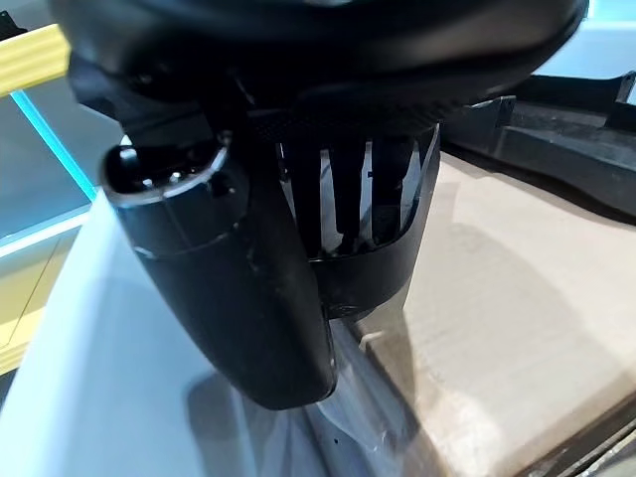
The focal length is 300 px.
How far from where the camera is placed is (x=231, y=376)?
7.4cm

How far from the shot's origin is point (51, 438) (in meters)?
0.071

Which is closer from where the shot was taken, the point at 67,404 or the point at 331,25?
the point at 331,25

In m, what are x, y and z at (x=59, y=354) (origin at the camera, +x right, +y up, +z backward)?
(-0.077, -0.033, -0.090)

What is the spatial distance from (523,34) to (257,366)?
84 mm

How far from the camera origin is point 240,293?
62mm

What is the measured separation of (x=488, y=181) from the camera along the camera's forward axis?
0.214 metres

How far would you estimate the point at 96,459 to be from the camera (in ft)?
0.251

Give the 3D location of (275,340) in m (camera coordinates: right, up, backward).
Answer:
(-0.010, -0.022, -0.070)

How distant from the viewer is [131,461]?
0.280ft

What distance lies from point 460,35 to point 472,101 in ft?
0.045

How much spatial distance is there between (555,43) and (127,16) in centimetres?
7.1

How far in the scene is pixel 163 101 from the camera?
52mm

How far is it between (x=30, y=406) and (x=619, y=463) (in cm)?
15.7

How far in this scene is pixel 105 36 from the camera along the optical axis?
46 millimetres

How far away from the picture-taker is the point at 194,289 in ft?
0.197

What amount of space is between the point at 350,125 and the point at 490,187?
186mm

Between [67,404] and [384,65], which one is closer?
[384,65]

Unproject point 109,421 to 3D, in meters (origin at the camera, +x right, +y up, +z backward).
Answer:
(-0.060, -0.051, -0.087)

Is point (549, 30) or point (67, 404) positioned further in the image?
point (67, 404)

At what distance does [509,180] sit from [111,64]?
23.4cm
